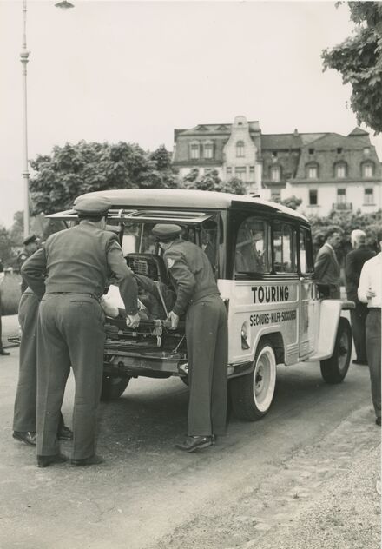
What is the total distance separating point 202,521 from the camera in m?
4.23

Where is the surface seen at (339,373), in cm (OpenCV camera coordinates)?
(204, 135, 916)

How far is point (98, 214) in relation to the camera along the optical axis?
5438 mm

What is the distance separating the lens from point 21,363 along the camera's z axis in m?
5.98

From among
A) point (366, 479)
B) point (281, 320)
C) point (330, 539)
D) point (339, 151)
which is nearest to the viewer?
point (330, 539)

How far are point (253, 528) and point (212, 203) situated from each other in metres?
3.11

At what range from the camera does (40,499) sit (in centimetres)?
458

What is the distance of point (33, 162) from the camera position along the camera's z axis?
26.1m

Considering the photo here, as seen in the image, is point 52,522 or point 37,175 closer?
point 52,522

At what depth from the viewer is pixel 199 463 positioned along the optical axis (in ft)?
18.1

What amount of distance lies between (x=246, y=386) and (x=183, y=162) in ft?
222

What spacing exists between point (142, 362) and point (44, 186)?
66.7 ft

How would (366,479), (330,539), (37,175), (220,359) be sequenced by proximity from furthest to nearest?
(37,175)
(220,359)
(366,479)
(330,539)

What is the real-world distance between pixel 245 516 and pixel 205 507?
0.30 metres

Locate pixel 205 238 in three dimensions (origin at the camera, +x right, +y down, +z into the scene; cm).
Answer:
(14, -35, 654)

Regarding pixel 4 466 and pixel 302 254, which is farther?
pixel 302 254

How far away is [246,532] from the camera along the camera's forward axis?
405cm

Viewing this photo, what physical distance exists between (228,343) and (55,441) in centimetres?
179

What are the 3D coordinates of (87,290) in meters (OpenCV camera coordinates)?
(-0.81, 0.13, 5.23)

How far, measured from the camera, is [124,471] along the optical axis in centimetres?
524

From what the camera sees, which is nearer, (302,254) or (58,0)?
(58,0)

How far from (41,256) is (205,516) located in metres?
2.52

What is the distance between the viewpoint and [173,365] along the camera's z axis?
588 cm
